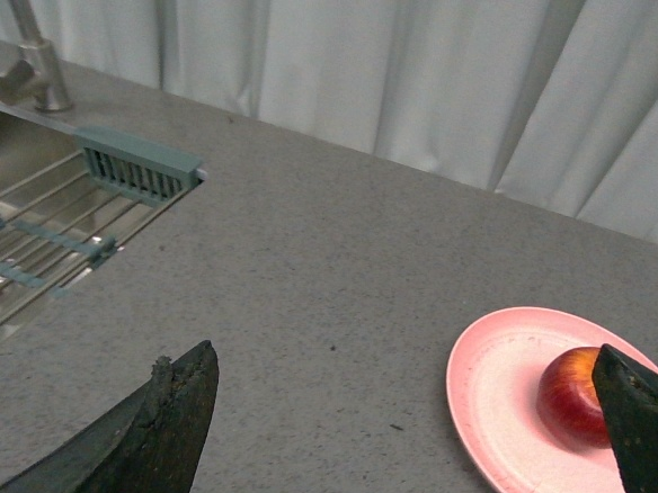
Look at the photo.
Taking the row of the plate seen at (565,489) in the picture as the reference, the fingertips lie above it.
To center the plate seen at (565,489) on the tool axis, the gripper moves 152 mm to the right and 254 mm down.
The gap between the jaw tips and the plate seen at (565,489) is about 328 mm.
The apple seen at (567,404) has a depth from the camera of 347 mm.
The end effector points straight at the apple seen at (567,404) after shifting 151 mm to the right and 193 mm down.
